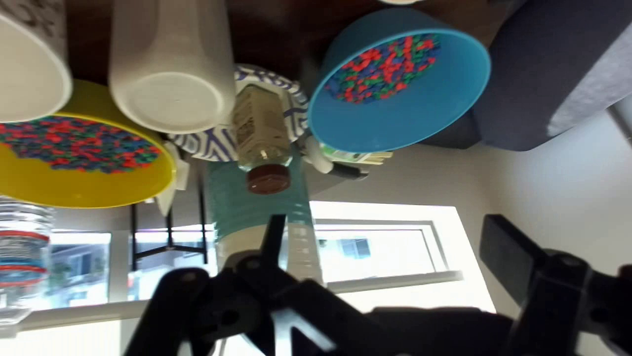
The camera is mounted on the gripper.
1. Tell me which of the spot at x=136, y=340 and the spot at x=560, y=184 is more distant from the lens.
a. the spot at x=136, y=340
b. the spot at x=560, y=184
b
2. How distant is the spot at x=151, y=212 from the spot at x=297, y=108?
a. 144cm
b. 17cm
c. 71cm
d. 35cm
d
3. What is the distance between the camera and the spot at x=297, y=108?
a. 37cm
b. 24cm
a
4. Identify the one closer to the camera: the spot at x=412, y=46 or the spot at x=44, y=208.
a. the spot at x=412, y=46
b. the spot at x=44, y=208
a
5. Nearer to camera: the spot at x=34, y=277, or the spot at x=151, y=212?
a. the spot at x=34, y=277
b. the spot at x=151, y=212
a
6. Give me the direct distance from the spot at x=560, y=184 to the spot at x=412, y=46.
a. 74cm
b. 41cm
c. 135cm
c
